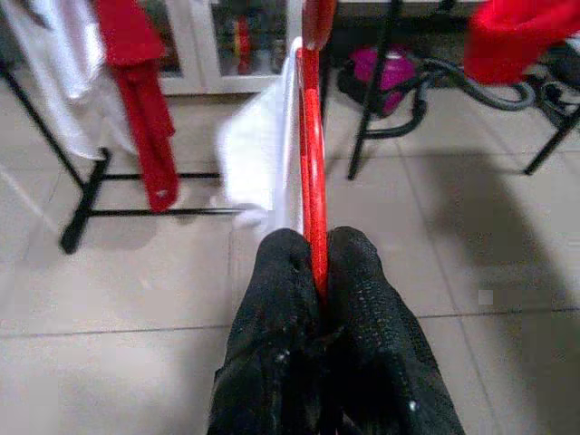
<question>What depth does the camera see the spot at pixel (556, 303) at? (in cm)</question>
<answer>About 87 cm.</answer>
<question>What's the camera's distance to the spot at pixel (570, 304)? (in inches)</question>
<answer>Somewhere near 34 in.</answer>
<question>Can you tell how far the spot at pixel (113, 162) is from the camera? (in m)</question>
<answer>Looks like 1.11 m.</answer>
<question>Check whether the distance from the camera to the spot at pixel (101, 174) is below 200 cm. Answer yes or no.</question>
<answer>Yes</answer>
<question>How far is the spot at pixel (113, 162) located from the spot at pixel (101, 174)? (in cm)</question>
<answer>It's about 7 cm.</answer>
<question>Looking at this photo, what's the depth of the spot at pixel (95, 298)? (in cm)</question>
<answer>Its depth is about 86 cm.</answer>
